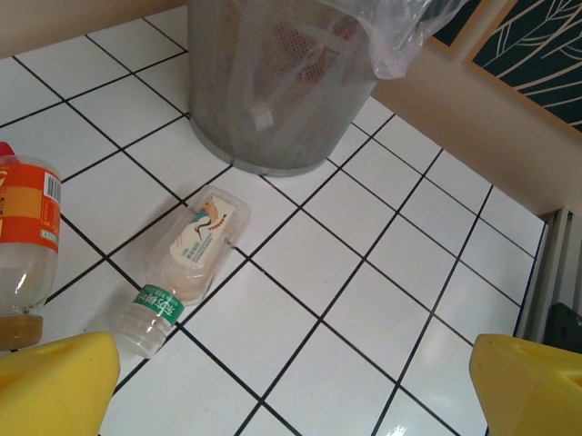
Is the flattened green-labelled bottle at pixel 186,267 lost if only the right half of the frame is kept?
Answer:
yes
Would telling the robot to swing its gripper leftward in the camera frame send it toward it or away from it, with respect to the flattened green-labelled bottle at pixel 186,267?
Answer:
toward it
